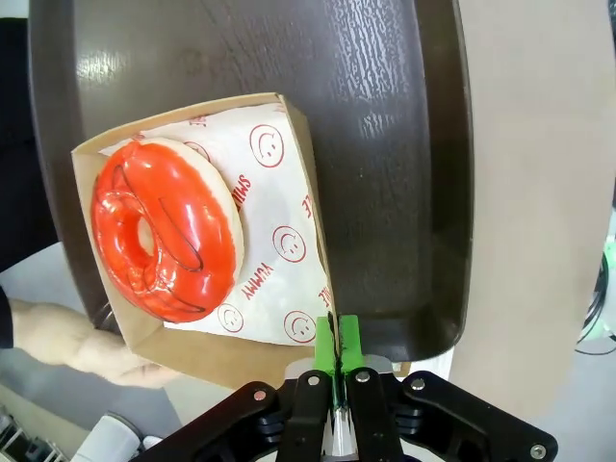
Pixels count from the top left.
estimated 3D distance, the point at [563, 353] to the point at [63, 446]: 502.8 cm
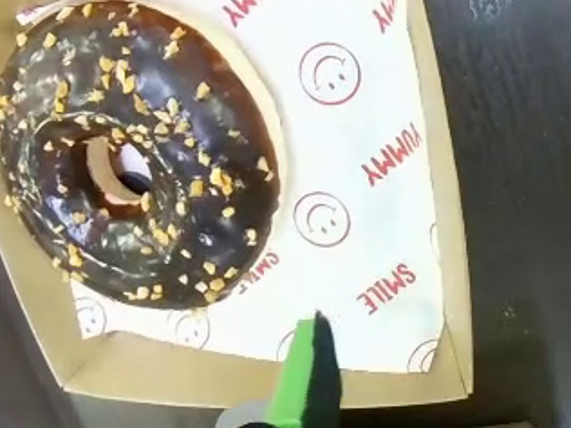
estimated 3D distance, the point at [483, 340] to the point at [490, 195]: 5.2 cm
